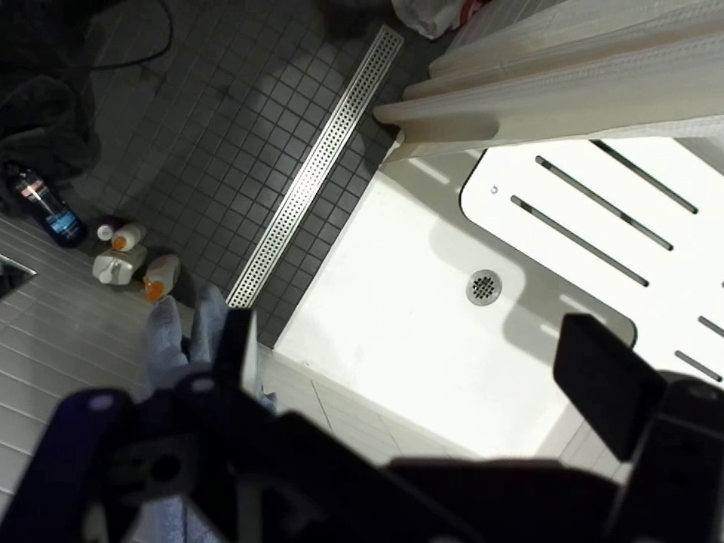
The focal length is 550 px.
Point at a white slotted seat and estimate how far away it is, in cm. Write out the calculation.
Position in the image: (615, 225)
Endpoints: (599, 300), (701, 159)
Span in the image = √((701 − 599)² + (300 − 159)²) = 174 px
Real span ≈ 34.6 cm
Distance = focal length × real span / span in the image = 550 × 34.6 / 174 = 109.4 cm
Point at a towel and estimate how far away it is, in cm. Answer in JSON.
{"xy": [166, 332], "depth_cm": 85.2}
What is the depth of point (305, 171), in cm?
154.2
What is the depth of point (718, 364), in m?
1.265
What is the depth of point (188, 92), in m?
1.456
